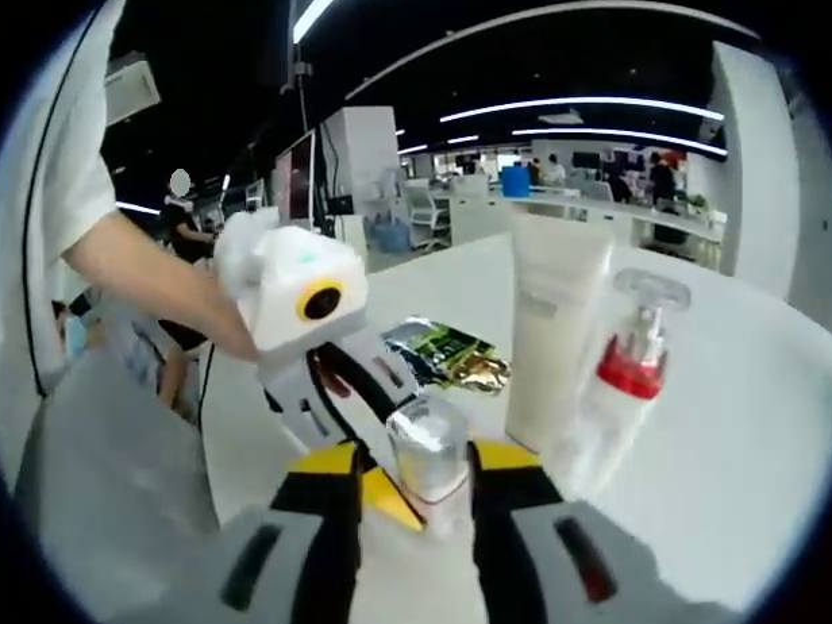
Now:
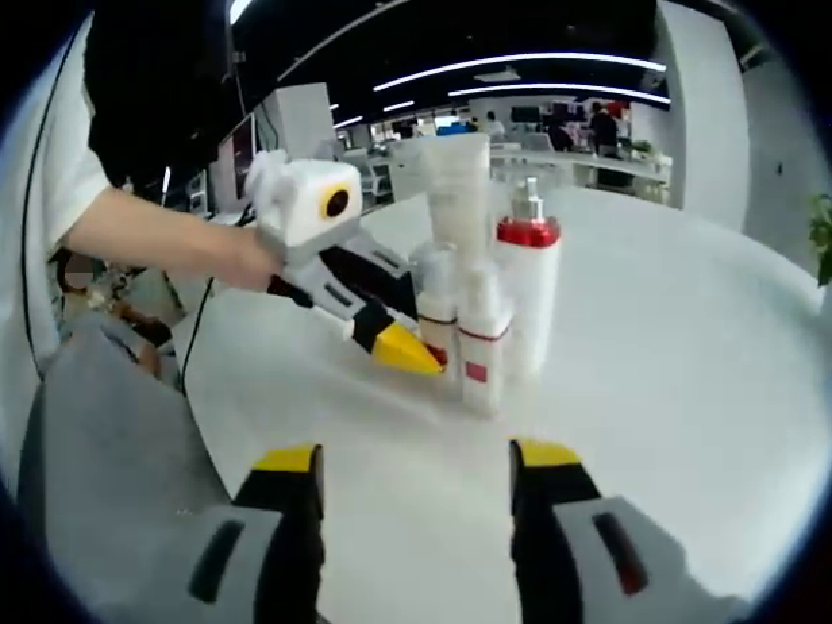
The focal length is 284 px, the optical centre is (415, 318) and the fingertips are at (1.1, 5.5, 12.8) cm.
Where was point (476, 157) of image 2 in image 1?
[588, 260]
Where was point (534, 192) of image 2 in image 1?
[654, 327]
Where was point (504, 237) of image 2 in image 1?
[604, 375]
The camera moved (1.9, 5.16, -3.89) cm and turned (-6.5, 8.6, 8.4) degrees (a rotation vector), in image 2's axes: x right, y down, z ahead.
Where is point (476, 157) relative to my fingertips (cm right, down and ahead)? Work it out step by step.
Same point in image 1: (588, 260)
Lens distortion: too large to triangulate
Depth by eye ≈ 15.4 cm
Right of the camera ≈ 3.8 cm
Down from the camera ≈ -10.0 cm
From the fingertips = (right, down, depth) − fingertips = (3.8, -10.0, 15.4) − (1.1, 5.5, 12.8) = (2.7, -15.5, 2.6) cm
Between the fingers? no
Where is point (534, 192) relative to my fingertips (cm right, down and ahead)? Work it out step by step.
Same point in image 1: (654, 327)
Lens distortion: too large to triangulate
Depth by eye ≈ 14.4 cm
Right of the camera ≈ 6.9 cm
Down from the camera ≈ -7.3 cm
From the fingertips = (right, down, depth) − fingertips = (6.9, -7.3, 14.4) − (1.1, 5.5, 12.8) = (5.8, -12.8, 1.6) cm
Between the fingers? no
